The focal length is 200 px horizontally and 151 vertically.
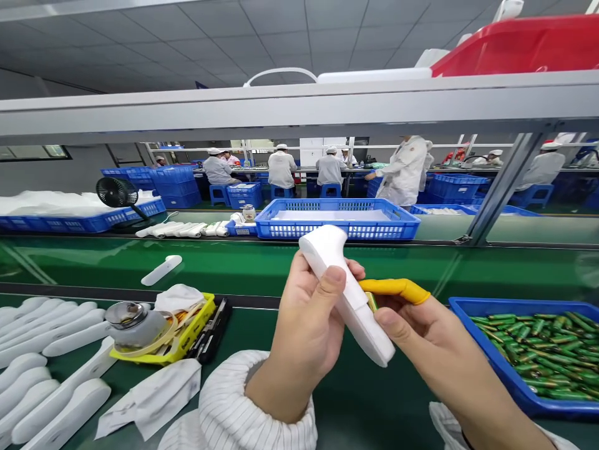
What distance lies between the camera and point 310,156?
15.093ft

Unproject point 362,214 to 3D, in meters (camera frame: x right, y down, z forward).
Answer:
(0.319, -0.070, 0.986)

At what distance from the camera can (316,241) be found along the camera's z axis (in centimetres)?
16.2

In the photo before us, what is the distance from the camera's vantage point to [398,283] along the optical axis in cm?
16.7

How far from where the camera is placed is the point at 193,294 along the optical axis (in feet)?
1.288

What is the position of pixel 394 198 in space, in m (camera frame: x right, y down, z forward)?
(1.110, -0.413, 2.259)

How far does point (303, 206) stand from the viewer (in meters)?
1.085

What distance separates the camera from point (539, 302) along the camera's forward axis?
1.180 feet

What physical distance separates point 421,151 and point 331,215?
1647mm

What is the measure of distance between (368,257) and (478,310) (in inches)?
16.82

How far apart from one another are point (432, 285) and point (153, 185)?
4730mm

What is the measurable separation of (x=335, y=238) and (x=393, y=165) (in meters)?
2.132

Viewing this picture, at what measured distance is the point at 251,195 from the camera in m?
3.515

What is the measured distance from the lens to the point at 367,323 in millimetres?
143

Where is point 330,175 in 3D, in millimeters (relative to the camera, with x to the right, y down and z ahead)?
(538, -1133, 3389)

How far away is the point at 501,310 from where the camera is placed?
372 mm

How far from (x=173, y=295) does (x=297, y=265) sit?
34.8 cm
